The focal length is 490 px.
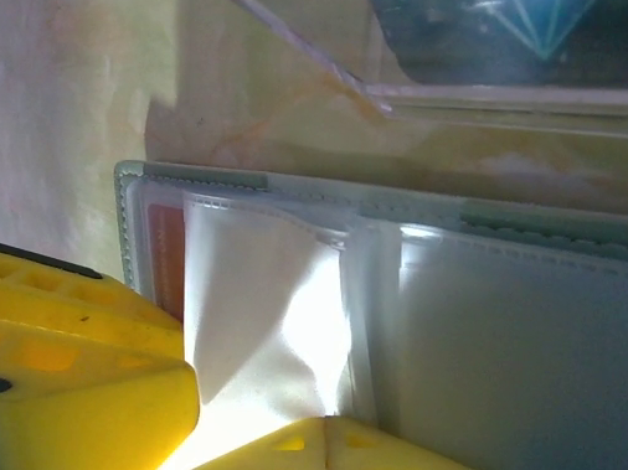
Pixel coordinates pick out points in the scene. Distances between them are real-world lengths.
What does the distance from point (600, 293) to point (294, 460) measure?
0.048 meters

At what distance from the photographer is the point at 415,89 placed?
0.238 ft

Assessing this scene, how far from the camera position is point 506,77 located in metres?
0.062

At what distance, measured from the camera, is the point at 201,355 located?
4.42 inches

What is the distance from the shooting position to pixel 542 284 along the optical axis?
0.197ft

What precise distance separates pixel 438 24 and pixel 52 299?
0.096 metres

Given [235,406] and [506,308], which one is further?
[235,406]

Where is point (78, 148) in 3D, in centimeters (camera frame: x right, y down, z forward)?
(-8.0, -2.9, 16.4)

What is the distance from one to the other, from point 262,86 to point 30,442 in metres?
0.072

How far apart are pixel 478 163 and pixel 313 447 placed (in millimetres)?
50

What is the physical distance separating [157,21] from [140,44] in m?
0.010

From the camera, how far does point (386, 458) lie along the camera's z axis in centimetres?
7.2

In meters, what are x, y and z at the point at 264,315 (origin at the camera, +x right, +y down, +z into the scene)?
(-0.010, 0.016, 0.095)

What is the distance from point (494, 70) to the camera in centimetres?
6.3

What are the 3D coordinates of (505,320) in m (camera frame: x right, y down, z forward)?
(0.026, 0.012, 0.064)

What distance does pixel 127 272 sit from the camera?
0.145 m

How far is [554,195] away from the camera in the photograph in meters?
0.061

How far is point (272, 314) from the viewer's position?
0.093m

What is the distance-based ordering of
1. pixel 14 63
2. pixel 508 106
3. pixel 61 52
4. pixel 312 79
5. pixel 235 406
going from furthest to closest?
pixel 14 63 → pixel 61 52 → pixel 235 406 → pixel 312 79 → pixel 508 106

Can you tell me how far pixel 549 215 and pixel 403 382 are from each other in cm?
3.5

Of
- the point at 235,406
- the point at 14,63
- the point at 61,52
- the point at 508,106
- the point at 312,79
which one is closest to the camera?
the point at 508,106

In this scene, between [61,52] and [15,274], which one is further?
[61,52]

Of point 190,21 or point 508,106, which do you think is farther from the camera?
point 190,21
